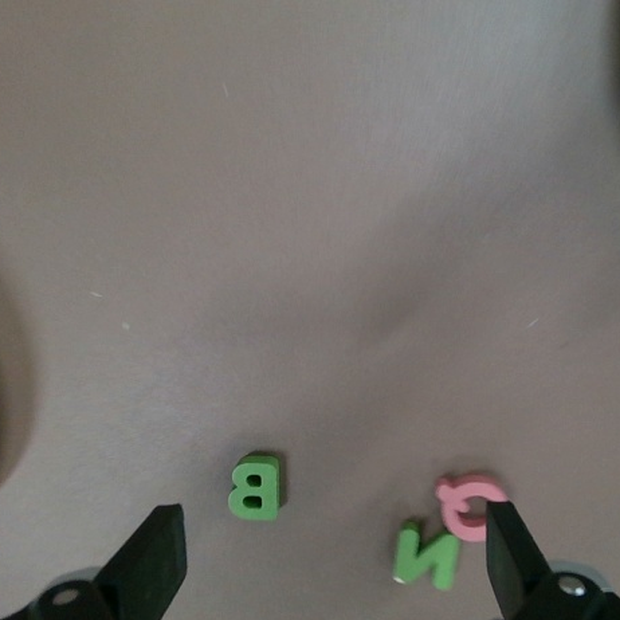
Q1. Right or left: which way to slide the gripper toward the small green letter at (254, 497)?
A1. left

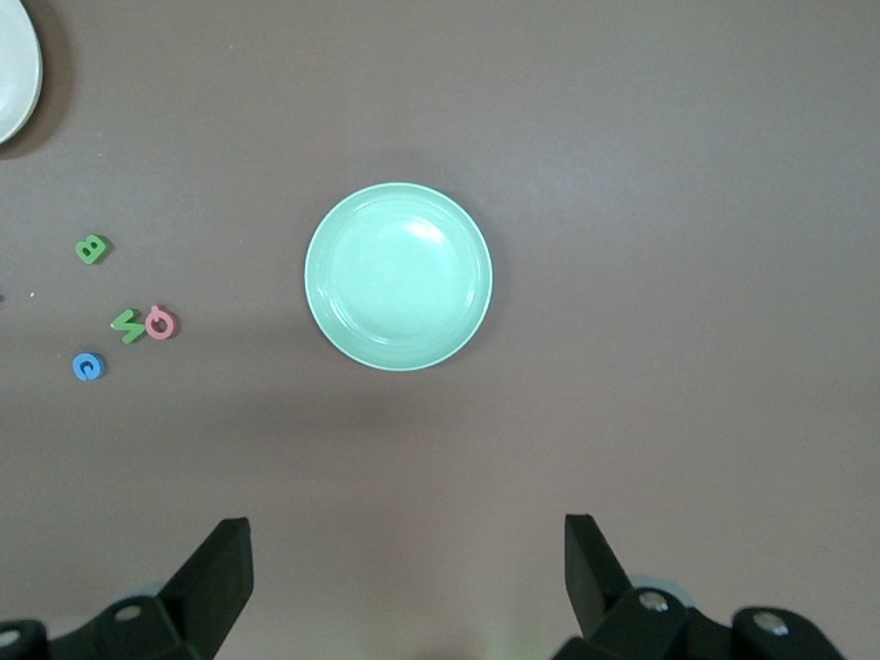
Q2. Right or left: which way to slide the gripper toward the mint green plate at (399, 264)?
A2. left

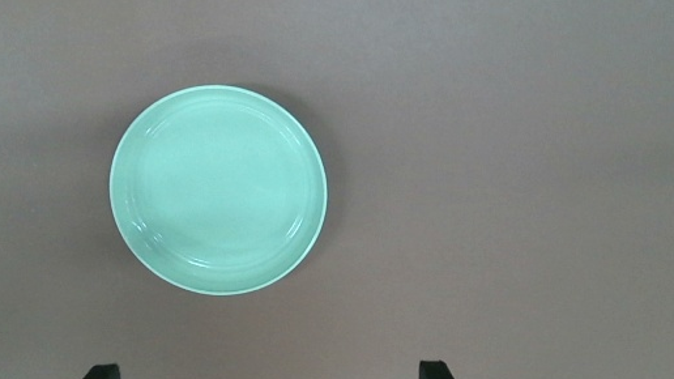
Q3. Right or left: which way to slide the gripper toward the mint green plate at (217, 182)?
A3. left

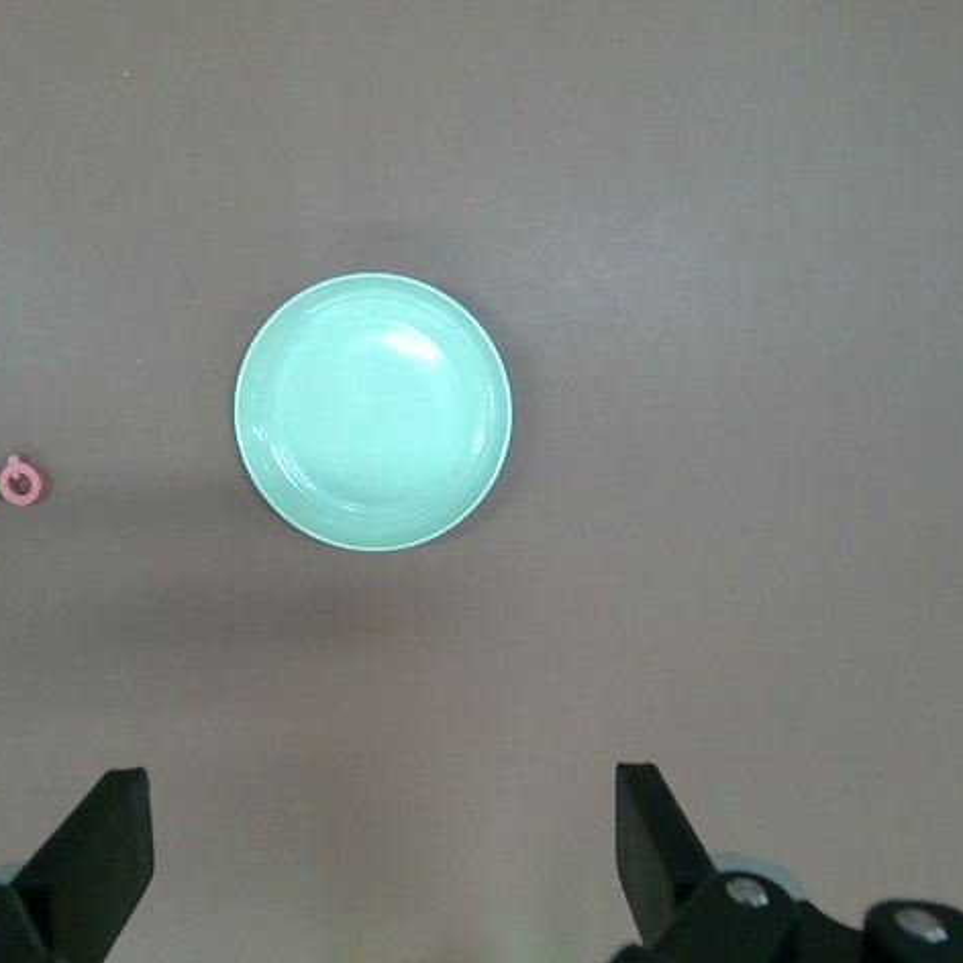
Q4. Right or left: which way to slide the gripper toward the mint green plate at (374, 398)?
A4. left

